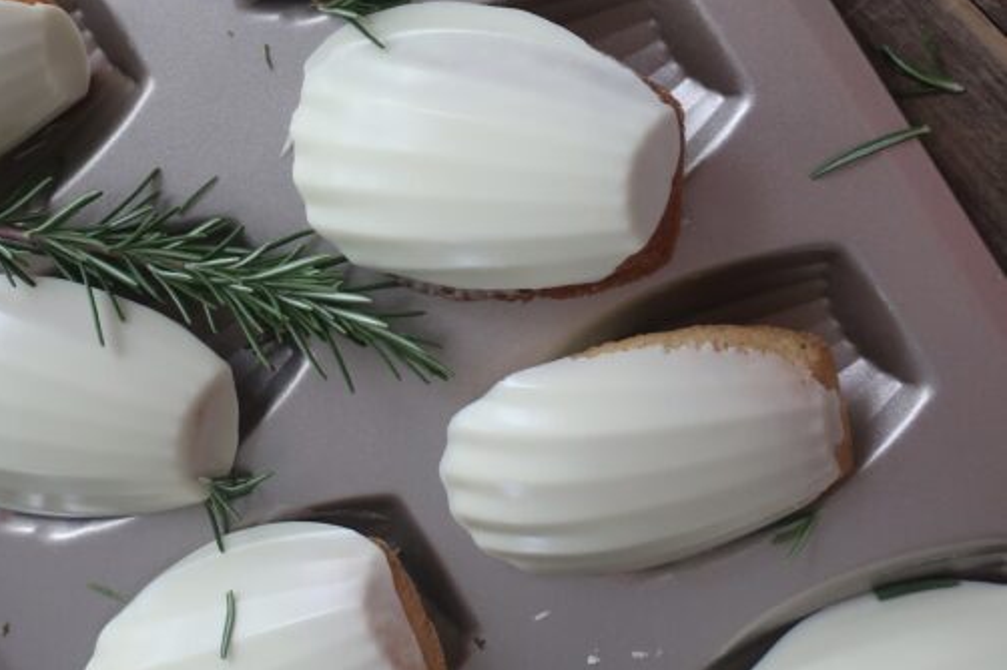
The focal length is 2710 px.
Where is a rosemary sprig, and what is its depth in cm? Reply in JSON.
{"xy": [159, 265], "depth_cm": 49.6}
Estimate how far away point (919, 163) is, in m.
0.490
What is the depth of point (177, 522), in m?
0.506
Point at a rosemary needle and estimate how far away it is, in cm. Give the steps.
Position in the image: (869, 147)
Endpoints: (809, 175), (929, 125)
Span in pixels = sqrt((929 - 809)^2 + (175 - 125)^2) = 130 px
True span ≈ 2.4 cm
Depth = focal length * true span / span in pixels = 2710 * 2.4 / 130 = 50.0 cm
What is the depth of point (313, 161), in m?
0.490
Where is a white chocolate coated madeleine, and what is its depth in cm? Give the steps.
Position in the image: (646, 450)
Endpoints: (448, 494), (839, 404)
Span in pixels = sqrt((839 - 448)^2 + (494 - 404)^2) = 401 px
True span ≈ 7.1 cm
Depth = focal length * true span / span in pixels = 2710 * 7.1 / 401 = 48.0 cm
